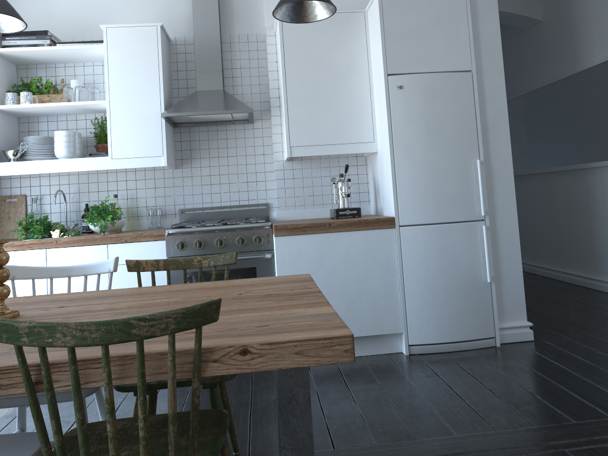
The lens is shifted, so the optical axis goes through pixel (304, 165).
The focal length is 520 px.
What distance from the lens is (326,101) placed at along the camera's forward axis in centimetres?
371

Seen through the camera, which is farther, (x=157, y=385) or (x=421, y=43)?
(x=421, y=43)

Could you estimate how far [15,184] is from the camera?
399cm

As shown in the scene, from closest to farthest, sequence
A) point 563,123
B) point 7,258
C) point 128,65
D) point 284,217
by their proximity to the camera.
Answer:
point 7,258, point 128,65, point 284,217, point 563,123

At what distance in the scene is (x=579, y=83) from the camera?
4978 mm

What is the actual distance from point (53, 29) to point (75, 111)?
717 mm

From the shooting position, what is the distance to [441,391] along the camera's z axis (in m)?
2.68

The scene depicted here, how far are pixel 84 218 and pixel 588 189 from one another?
14.7 ft

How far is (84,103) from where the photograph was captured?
146 inches

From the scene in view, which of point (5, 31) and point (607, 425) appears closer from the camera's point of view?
point (607, 425)

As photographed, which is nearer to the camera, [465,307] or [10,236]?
[465,307]

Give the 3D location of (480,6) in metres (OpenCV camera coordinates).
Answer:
(1.22, -1.10, 3.60)

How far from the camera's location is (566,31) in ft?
16.9

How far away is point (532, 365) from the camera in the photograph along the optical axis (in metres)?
2.98

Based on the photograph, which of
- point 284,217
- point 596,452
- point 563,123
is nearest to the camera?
point 596,452

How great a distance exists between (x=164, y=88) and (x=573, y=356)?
3184 mm

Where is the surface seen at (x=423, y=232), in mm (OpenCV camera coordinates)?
(770, 430, 3363)

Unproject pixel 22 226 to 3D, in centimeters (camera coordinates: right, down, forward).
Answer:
(-212, 46, 394)

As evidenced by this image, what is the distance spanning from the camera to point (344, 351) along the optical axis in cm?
117

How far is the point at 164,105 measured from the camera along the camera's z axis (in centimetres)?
378

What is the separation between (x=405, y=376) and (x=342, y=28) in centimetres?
234

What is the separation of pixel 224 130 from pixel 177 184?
0.56 meters

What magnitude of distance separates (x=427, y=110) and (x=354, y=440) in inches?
80.0
